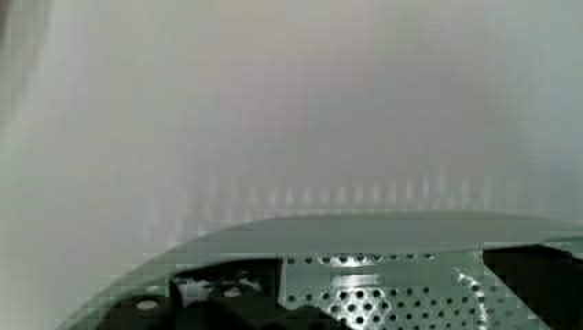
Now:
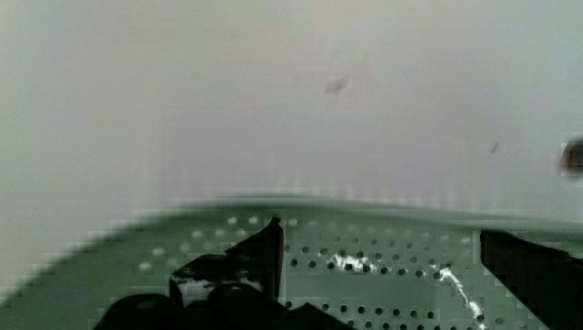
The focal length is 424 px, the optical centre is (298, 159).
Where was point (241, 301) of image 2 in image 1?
on the gripper
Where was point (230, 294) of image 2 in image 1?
on the gripper
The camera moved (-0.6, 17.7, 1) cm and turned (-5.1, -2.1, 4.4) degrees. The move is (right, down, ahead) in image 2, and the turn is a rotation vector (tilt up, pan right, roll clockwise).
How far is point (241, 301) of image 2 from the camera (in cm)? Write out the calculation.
In image 1: it moves with the camera, so can't triangulate
Depth by eye ≈ 9.8 cm
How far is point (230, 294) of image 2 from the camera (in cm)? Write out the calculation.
In image 1: it moves with the camera, so can't triangulate
Depth by eye ≈ 10.0 cm
